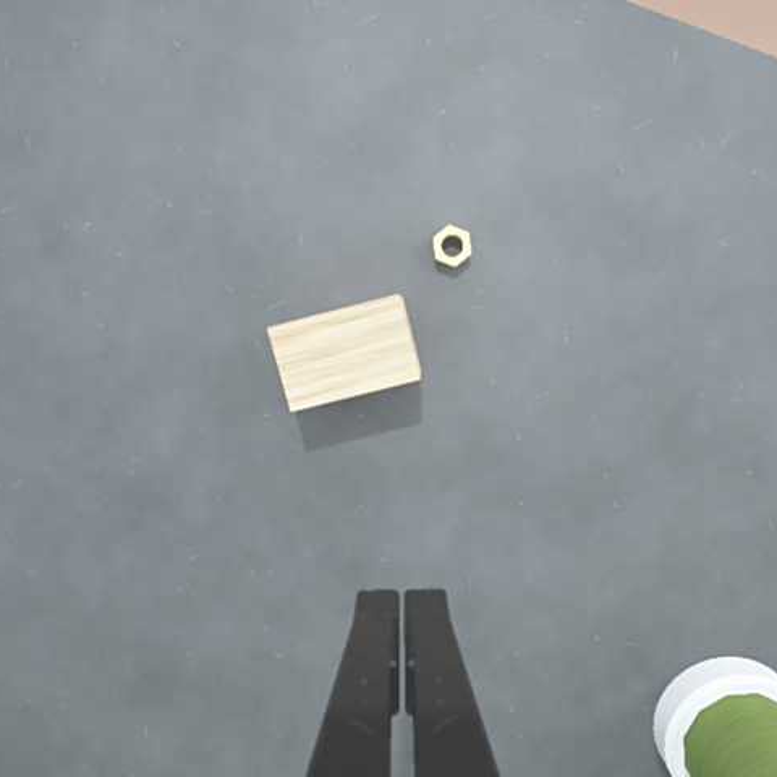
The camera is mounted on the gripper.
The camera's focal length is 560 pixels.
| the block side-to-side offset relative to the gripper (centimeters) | left 2.8 |
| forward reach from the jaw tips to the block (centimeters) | 17.0 |
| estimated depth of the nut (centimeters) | 30.8 |
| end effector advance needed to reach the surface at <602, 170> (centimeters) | 21.1 |
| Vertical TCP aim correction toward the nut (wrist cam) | up |
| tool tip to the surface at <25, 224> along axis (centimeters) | 22.6 |
